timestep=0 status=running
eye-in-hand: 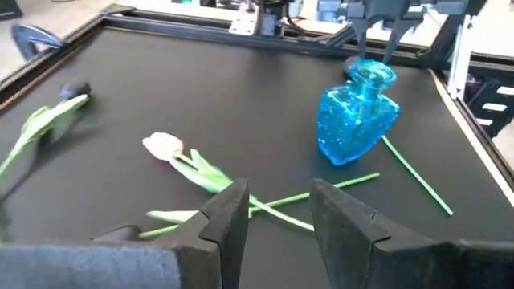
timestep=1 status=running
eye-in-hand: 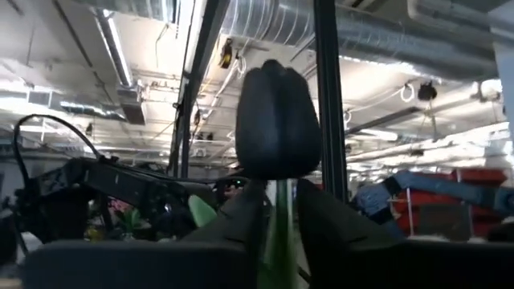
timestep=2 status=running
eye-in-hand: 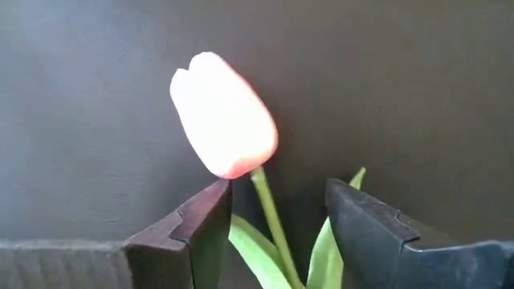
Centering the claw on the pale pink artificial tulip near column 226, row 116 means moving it 0.022 m left and 0.034 m up.
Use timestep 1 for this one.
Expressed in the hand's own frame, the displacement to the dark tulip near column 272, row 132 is 0.005 m left, 0.026 m up and 0.001 m back.
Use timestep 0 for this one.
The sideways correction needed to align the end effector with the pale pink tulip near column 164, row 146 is 0.126 m left.
